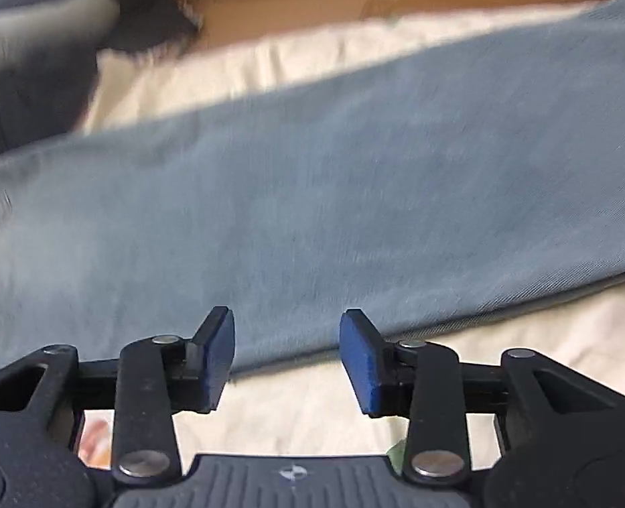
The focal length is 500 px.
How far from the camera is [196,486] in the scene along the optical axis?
0.185 ft

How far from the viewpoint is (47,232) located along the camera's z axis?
1.555ft

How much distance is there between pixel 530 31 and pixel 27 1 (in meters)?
0.73

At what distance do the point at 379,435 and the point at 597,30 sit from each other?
328 mm

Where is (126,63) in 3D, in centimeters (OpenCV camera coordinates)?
(-24.5, -24.6, 58.6)

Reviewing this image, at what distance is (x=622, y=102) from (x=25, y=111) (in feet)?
2.10

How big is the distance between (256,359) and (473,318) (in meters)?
0.13

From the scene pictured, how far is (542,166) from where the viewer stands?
0.967 feet

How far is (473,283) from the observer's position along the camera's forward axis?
274 millimetres

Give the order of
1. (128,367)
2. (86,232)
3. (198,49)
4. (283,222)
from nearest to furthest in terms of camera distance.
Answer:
(128,367)
(283,222)
(86,232)
(198,49)

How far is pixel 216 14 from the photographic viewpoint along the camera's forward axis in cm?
66.6

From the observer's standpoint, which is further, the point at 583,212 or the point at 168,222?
the point at 168,222

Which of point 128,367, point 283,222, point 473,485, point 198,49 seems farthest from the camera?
point 198,49

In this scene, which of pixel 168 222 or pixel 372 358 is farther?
pixel 168 222

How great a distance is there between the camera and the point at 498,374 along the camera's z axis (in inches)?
3.46

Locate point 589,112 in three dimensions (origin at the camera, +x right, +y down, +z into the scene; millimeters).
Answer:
(191, -92, 293)

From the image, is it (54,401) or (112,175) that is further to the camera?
(112,175)

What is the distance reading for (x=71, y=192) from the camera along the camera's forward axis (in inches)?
19.60

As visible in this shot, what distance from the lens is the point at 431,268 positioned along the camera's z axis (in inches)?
11.55

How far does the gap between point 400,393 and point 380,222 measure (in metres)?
0.24

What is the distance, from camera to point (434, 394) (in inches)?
3.10

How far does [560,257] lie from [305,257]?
6.49 inches

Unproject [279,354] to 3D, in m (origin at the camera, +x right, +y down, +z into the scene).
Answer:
(-0.020, 0.062, 0.303)
